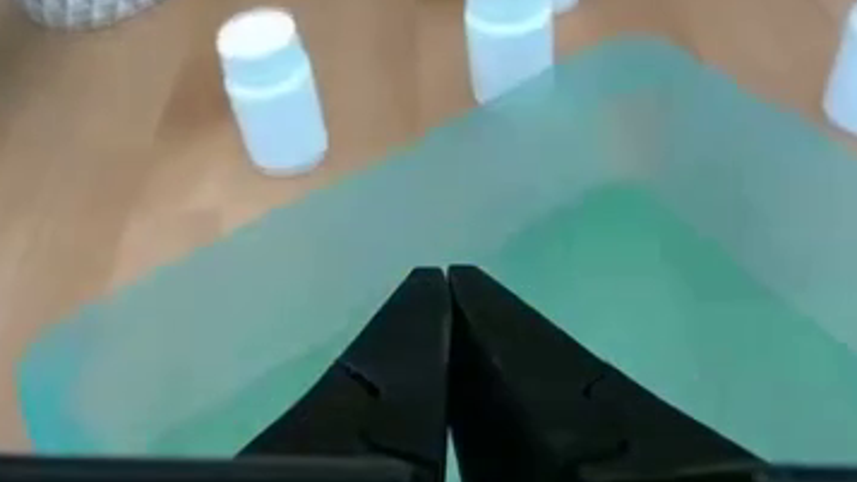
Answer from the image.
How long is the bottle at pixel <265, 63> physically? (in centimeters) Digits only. 7.8
